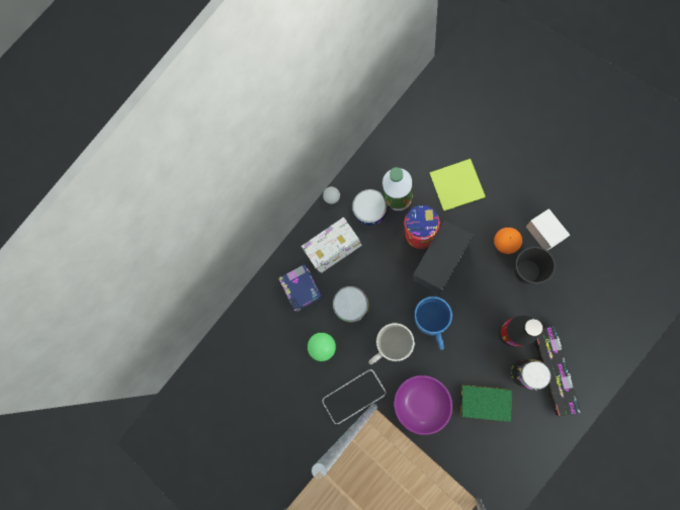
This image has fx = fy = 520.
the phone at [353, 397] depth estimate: 4.0 ft
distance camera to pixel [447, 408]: 3.9 ft
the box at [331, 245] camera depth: 4.0 ft
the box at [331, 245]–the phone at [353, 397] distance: 1.2 ft
